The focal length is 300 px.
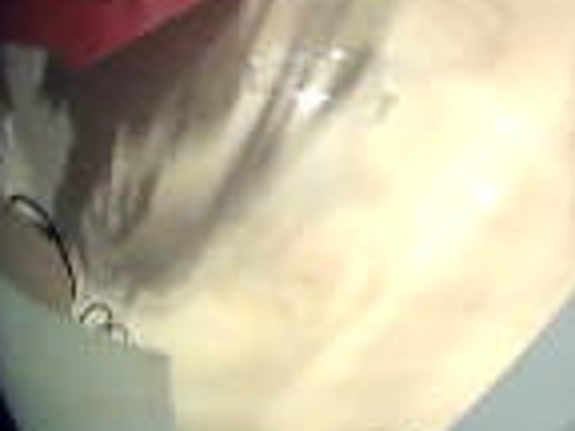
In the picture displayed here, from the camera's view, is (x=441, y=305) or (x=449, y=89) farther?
(x=441, y=305)

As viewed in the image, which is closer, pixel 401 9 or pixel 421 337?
pixel 401 9

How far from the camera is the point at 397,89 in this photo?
0.352 ft

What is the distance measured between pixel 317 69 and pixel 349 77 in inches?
0.47

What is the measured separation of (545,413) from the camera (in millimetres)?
505

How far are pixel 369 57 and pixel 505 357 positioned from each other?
12.13 inches

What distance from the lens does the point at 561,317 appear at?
498mm

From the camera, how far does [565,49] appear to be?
8.4 cm

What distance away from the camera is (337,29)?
0.320 ft

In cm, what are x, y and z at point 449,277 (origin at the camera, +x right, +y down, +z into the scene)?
(9.1, 4.1, 16.5)

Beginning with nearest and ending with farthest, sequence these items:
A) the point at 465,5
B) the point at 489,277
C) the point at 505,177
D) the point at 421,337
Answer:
1. the point at 465,5
2. the point at 505,177
3. the point at 489,277
4. the point at 421,337

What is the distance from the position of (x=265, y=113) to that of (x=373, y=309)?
0.122 m

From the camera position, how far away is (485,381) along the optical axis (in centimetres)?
26.6

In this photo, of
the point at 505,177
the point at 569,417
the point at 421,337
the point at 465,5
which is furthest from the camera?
the point at 569,417

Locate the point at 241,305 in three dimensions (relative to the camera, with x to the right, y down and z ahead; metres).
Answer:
(-0.026, 0.045, 0.170)

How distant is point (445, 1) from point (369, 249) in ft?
0.386

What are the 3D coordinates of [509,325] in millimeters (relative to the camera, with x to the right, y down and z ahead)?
(173, 106, 207)

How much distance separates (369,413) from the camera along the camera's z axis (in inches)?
10.25

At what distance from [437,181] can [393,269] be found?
56 millimetres

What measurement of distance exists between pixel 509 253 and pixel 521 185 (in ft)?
0.178

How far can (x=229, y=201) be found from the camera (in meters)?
0.137

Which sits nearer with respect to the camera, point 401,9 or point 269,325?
point 401,9

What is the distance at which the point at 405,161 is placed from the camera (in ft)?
0.407
